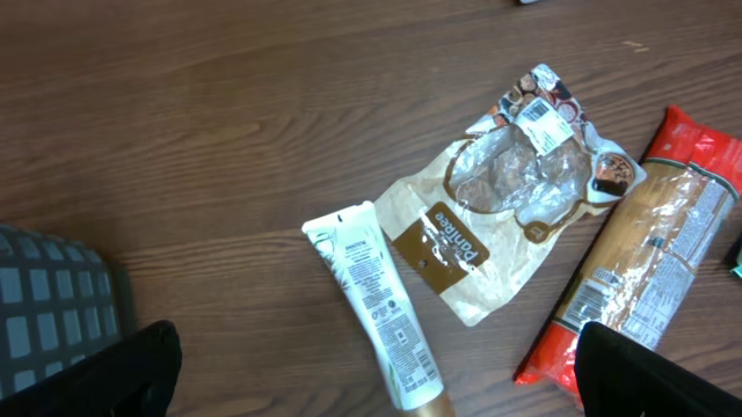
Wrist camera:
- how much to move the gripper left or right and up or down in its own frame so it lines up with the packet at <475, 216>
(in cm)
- The gripper should go 9.6 centimetres to the right and 8.7 centimetres down.
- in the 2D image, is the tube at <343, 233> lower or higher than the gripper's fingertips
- The tube at <343, 233> is higher in the 2D image.
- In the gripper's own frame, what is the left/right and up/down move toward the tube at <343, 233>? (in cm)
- To line the gripper up with the tube at <343, 233> in its own frame, it should move 2.7 centimetres to the left and 10.6 centimetres down.
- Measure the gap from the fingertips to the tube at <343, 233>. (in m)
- Something like 0.266 metres.
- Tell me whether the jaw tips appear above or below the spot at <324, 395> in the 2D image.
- The jaw tips appear above the spot at <324, 395> in the 2D image.
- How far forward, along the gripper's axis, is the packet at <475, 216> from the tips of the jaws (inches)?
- 9.5 inches along the approach axis.
